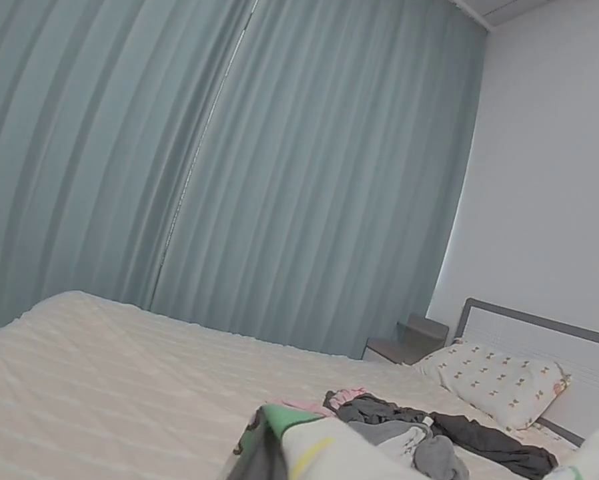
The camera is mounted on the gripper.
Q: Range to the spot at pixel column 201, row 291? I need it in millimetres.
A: 1629
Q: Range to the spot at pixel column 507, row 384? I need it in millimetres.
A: 1272
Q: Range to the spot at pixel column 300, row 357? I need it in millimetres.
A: 1421
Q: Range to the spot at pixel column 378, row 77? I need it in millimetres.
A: 1926
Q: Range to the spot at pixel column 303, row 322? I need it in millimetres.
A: 1859
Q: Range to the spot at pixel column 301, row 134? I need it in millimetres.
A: 1772
